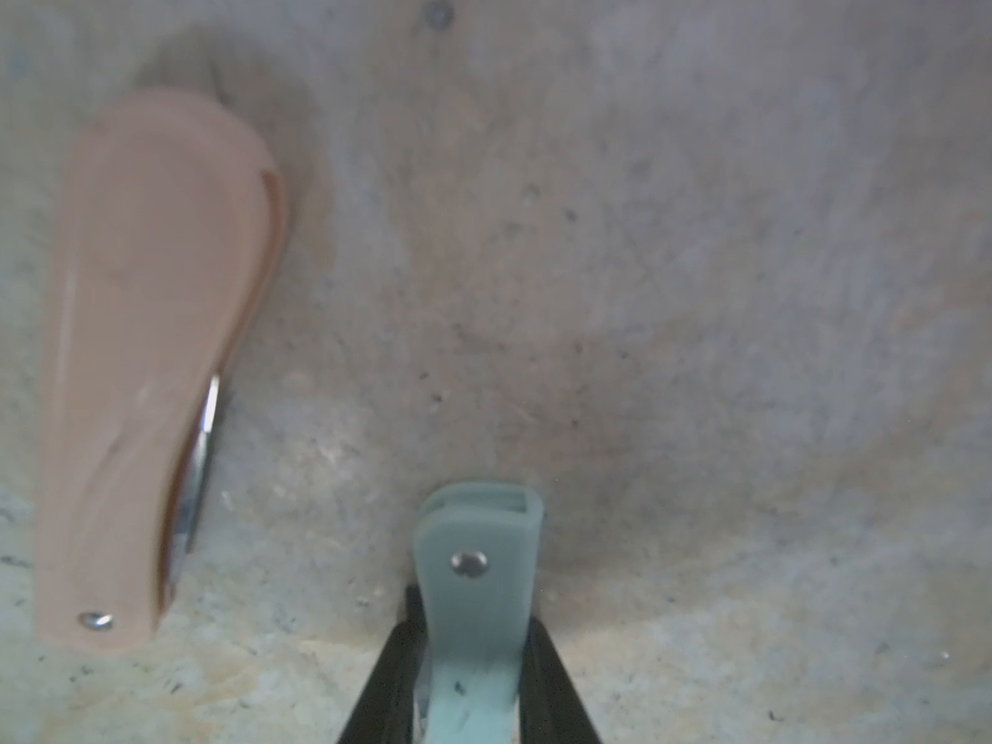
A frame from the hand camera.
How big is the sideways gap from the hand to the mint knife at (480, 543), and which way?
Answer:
right: 0.1 cm
